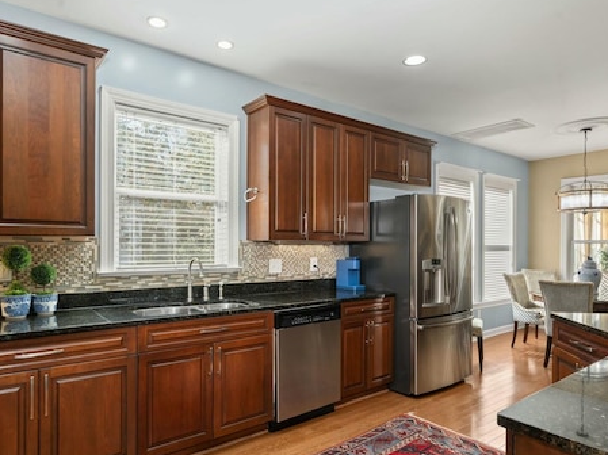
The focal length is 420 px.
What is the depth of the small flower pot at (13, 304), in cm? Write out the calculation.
Opposite edges: (0, 305), (31, 305)
True span ~ 17.2 cm
Span in pixels = 31 - 0 = 31 px
Distance = focal length * true span / span in pixels = 420 * 17.2 / 31 = 233.0 cm
